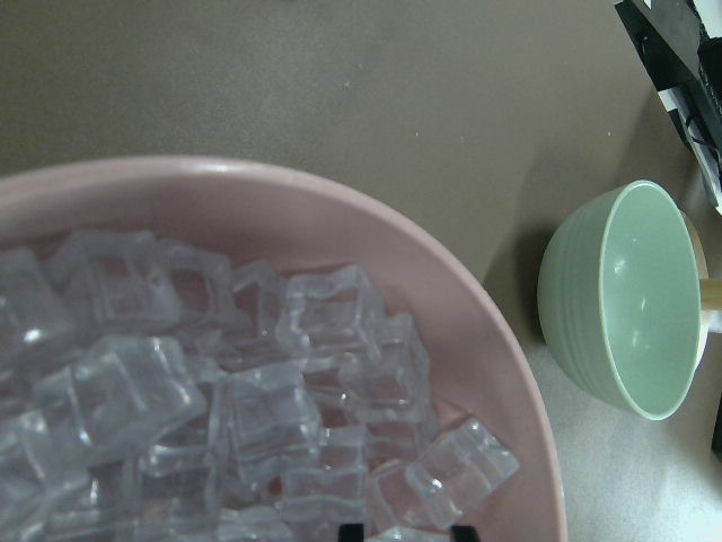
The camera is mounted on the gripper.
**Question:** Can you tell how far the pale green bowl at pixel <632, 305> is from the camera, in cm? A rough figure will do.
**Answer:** approximately 35 centimetres

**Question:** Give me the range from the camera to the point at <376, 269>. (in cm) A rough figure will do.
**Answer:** approximately 16 centimetres

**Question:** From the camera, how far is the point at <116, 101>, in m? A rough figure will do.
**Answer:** approximately 0.17 metres

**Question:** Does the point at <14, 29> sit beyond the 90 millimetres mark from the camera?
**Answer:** yes

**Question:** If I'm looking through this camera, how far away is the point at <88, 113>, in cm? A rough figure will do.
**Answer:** approximately 17 centimetres

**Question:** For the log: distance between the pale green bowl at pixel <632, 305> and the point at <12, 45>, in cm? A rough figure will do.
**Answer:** approximately 36 centimetres

